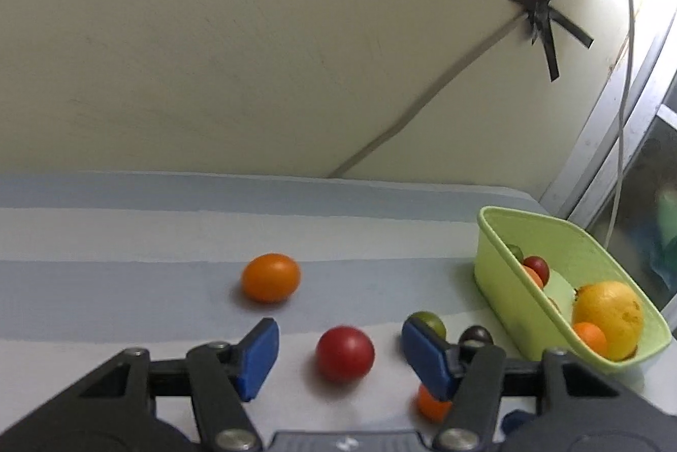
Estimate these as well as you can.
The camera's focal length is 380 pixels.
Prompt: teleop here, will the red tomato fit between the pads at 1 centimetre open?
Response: No.

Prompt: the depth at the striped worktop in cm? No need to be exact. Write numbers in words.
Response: Eighteen centimetres.

